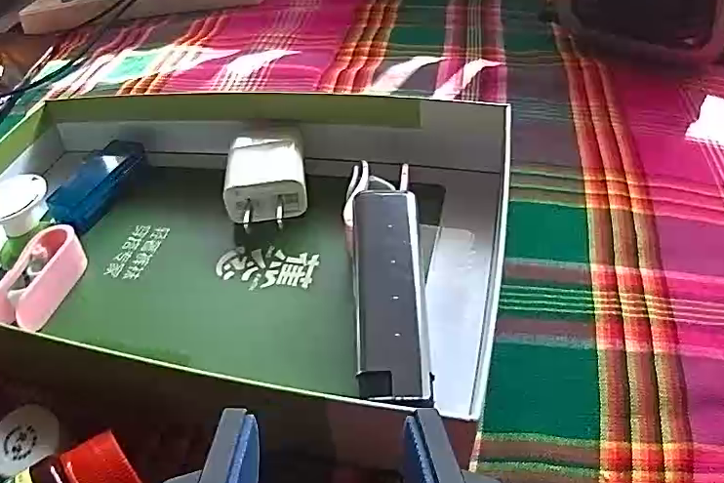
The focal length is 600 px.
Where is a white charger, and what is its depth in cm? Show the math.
Pixel: (267, 180)
Edge pixels: (222, 185), (305, 176)
Apparent span = √((305 − 222)² + (185 − 176)²) = 83 px
Actual span ≈ 3.3 cm
Distance = focal length × actual span ÷ apparent span = 600 × 3.3 ÷ 83 = 23.9 cm
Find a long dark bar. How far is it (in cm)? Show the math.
Pixel: (389, 287)
Edge pixels: (355, 294), (422, 291)
Apparent span = √((422 − 355)² + (294 − 291)²) = 67 px
Actual span ≈ 2.1 cm
Distance = focal length × actual span ÷ apparent span = 600 × 2.1 ÷ 67 = 18.8 cm
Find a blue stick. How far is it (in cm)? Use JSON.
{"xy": [97, 184], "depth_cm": 26.2}
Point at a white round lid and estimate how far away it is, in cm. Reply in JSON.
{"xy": [23, 438], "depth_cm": 16.5}
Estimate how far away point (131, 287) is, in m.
0.231
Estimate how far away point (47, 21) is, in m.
0.497
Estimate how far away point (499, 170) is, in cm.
25.2
